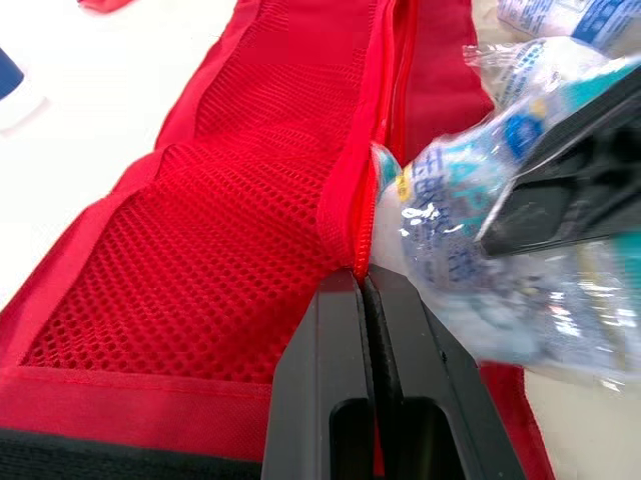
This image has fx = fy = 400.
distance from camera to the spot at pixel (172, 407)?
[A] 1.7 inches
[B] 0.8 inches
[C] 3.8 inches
[C]
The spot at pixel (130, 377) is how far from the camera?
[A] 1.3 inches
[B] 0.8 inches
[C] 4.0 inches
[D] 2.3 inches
[C]
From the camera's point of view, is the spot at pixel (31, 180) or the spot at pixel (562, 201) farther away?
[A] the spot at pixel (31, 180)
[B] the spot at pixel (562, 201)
[A]
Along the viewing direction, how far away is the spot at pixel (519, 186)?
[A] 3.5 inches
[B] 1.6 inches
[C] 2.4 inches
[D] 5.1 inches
[A]
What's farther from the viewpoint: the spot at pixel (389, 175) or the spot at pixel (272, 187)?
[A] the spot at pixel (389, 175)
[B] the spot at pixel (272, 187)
[B]
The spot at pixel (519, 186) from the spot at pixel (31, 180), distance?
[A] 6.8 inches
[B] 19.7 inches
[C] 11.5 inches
[C]
